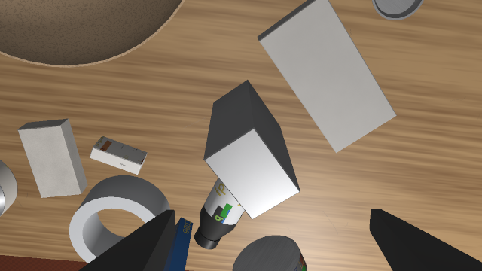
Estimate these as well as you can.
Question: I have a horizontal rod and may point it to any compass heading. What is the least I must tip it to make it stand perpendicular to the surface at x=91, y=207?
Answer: 90°

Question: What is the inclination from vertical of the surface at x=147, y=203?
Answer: 1°

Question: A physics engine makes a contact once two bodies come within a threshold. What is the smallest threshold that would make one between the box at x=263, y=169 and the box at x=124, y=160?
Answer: 0.097m

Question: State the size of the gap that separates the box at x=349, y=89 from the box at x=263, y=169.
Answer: 0.033m

